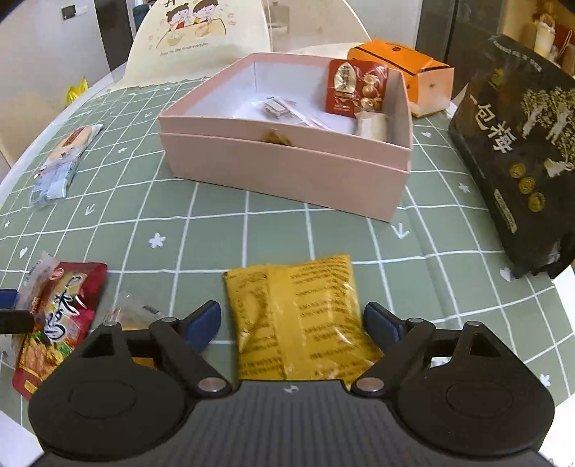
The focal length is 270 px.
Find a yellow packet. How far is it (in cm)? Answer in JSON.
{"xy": [301, 320], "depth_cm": 13.3}
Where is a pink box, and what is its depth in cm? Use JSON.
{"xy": [288, 169], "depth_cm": 18.7}
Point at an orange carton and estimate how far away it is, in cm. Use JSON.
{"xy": [405, 68], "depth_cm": 27.1}
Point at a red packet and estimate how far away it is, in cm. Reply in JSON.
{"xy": [355, 90], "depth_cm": 27.3}
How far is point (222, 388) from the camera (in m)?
0.055
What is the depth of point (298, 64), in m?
0.284
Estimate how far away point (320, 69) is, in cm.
28.3
